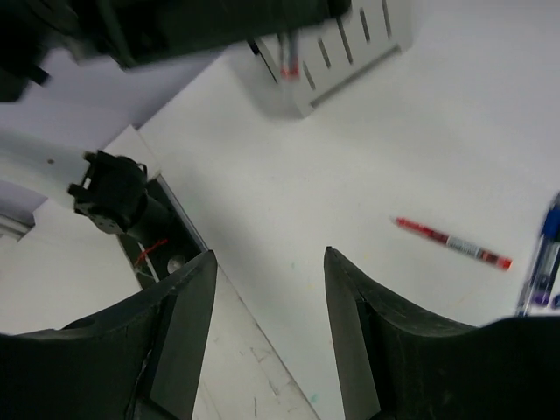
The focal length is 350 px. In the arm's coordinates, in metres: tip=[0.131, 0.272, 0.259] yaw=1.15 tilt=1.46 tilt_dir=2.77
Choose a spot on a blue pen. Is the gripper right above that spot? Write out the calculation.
Blue pen: at (537, 289)
Spot straight below the gripper: (376, 354)
Gap right in the picture ≈ 0.151 m
Gap up in the picture ≈ 0.042 m
Picture right, in the arm's axes = (cos(yaw), sin(yaw)) = (cos(1.15), sin(1.15)) = (0.408, 0.913)
Picture up, in the arm's axes = (-sin(yaw), cos(yaw)) = (-0.913, 0.408)
Move = gap right * picture right + gap up * picture up = 0.151 * (0.408, 0.913) + 0.042 * (-0.913, 0.408) = (0.023, 0.155) m
Target = tip + move = (0.131, 0.272) + (0.023, 0.155) = (0.154, 0.427) m
Length of the move = sqrt(0.023^2 + 0.155^2) = 0.157 m
Lined up (within 0.02 m)? 0.157 >= 0.02, so no
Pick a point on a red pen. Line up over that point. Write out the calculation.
Red pen: at (467, 248)
Spot straight below the gripper: (376, 354)
Gap right in the picture ≈ 0.107 m
Gap up in the picture ≈ 0.092 m
Picture right, in the arm's axes = (cos(yaw), sin(yaw)) = (cos(1.15), sin(1.15)) = (0.408, 0.913)
Picture up, in the arm's axes = (-sin(yaw), cos(yaw)) = (-0.913, 0.408)
Move = gap right * picture right + gap up * picture up = 0.107 * (0.408, 0.913) + 0.092 * (-0.913, 0.408) = (-0.040, 0.135) m
Target = tip + move = (0.131, 0.272) + (-0.040, 0.135) = (0.091, 0.407) m
Length of the move = sqrt((-0.040)^2 + 0.135^2) = 0.141 m
Lined up before moving (within 0.02 m)? 0.141 >= 0.02, so no
